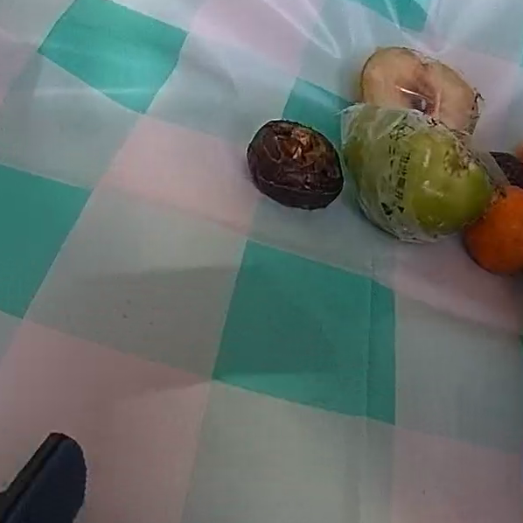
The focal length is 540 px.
Work out how far the dark round fruit seen at (x=292, y=160) is from the camera's viewpoint. Round it. Answer in a sentence.
The dark round fruit seen at (x=292, y=160) sits about 0.20 meters away.
How wide is the dark round fruit seen at (x=292, y=160), so I know how far to open the claw? Round it. Tell me briefly.
0.04 meters or so.
What is the depth value of the cut pale fruit seen at (x=399, y=77)? Round it. Tell me briefly.
Close to 0.25 meters.
